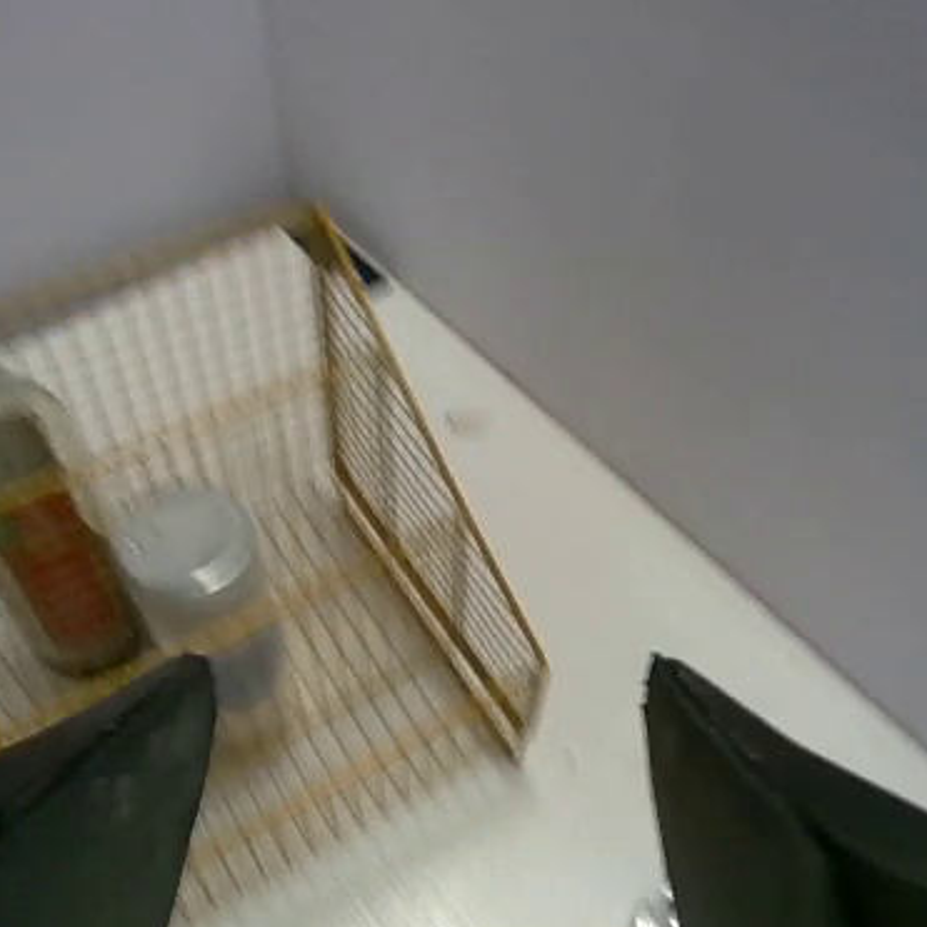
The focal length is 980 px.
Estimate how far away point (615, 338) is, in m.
0.607
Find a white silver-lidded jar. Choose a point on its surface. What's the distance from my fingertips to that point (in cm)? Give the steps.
Where the fingertips would meet: at (428, 681), depth ≈ 14.9 cm
White silver-lidded jar: at (198, 585), depth ≈ 40.7 cm
Ahead = object depth − fingertip depth = 40.7 − 14.9 = 25.8 cm
Right of the fingertips ≈ -10.7 cm
Down from the fingertips ≈ -1.1 cm
Distance = √(ahead² + right² + down²) = √(25.8² + (-10.7)² + (-1.1)²) = 28.0 cm
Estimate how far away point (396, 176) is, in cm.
70.9
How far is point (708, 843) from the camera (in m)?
0.116
